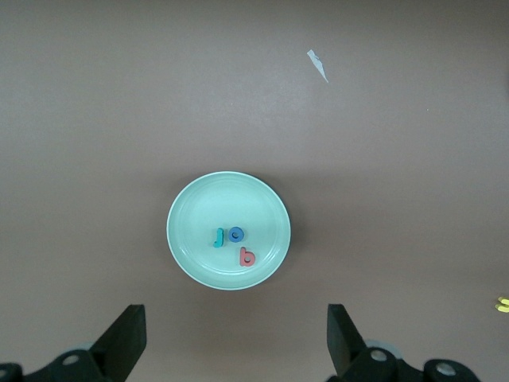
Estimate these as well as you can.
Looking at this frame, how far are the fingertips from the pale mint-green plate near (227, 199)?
Looks like 34.7 centimetres.
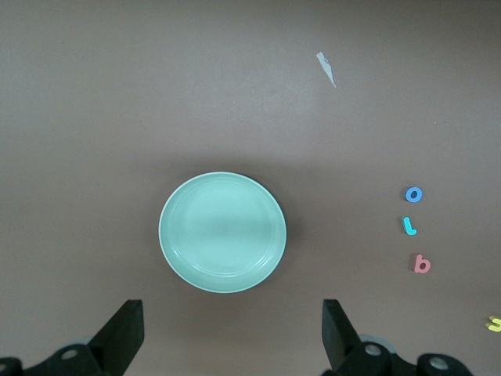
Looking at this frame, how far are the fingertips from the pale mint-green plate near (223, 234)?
Looks like 33.1 centimetres.
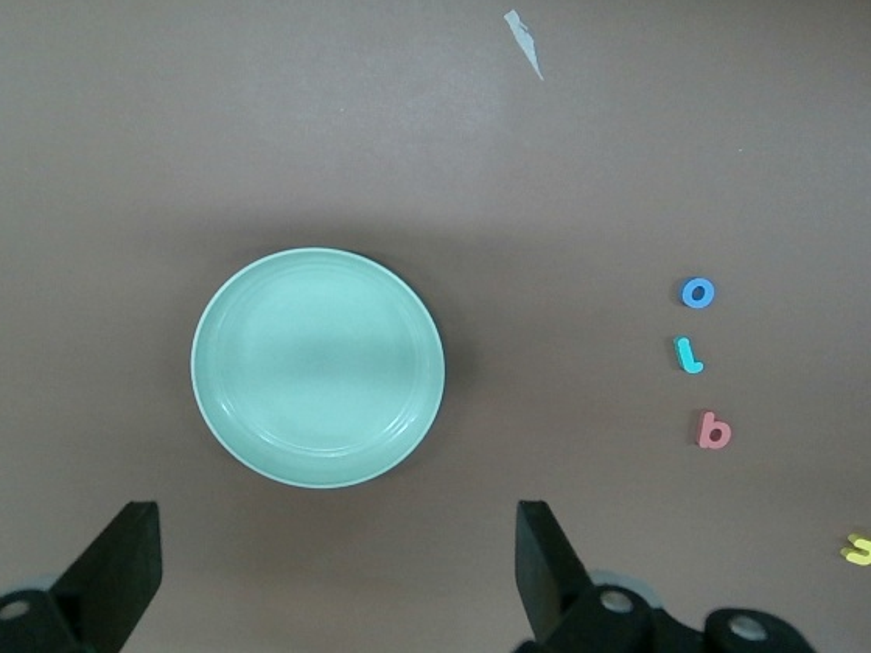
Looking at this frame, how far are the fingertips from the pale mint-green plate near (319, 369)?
Looks like 33.0 centimetres.
